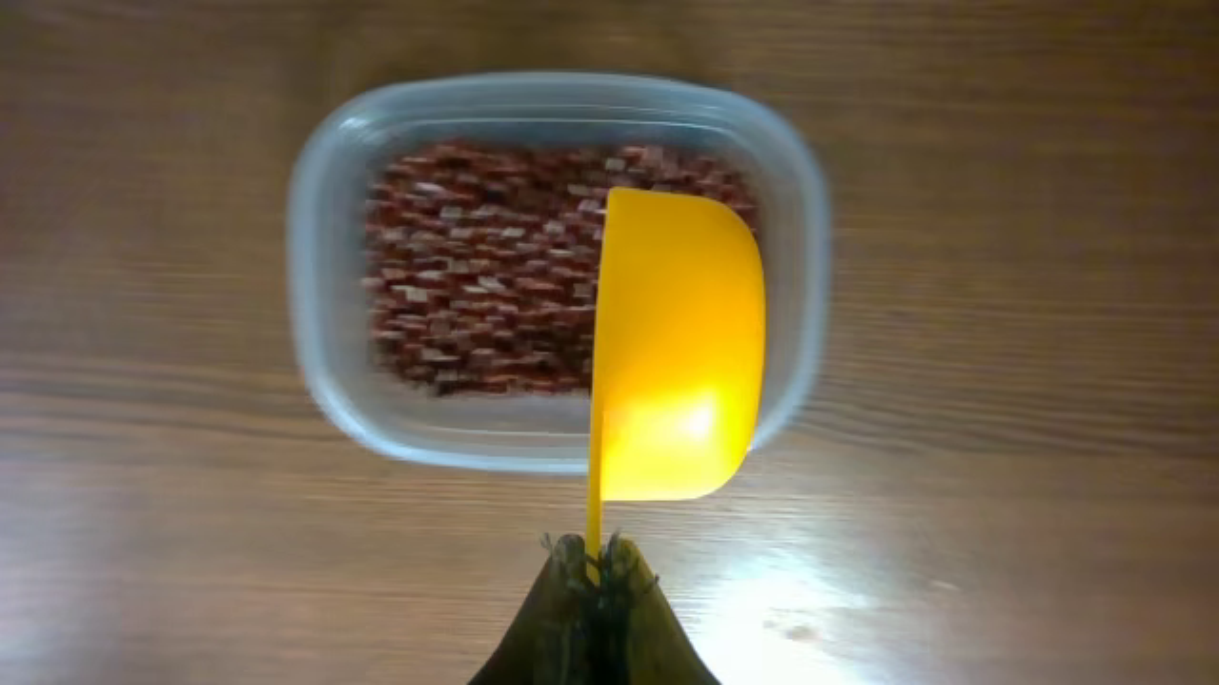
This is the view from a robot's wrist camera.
How wide does the hand have to open to take the scoop?

around 2.9cm

What size is the scoop along its longest edge?

around 5.5cm

Quick one: depth of the scoop?

around 10.1cm

